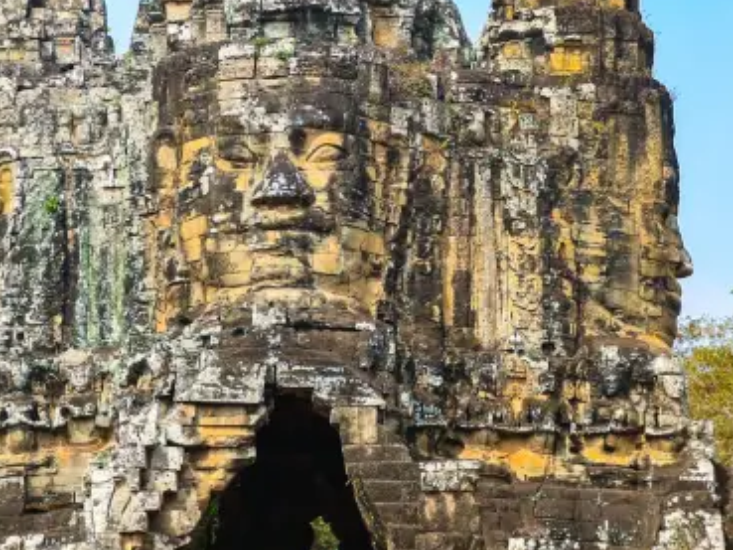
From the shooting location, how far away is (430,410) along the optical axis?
17206 millimetres

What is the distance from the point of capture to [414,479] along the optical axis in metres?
16.3

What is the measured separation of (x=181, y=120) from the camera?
58.3 feet

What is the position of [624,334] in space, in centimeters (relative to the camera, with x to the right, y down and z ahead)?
(183, 42, 1833)

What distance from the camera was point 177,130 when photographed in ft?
58.4

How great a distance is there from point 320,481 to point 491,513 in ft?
8.37

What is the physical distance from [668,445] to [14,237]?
4.80 m

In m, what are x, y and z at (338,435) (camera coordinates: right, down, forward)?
(-0.19, 1.08, 17.40)

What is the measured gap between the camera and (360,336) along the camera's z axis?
16732 mm

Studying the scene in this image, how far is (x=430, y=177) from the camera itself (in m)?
17.9

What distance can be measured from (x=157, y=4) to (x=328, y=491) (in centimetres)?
384

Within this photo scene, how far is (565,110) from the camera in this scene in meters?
18.6

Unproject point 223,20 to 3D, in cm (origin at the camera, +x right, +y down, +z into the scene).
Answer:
(-101, -180, 1818)

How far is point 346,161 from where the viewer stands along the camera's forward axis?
56.8 feet

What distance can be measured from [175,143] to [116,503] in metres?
2.84

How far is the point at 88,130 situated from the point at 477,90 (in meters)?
2.81

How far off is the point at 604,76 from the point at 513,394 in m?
2.66

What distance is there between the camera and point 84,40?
62.4 feet
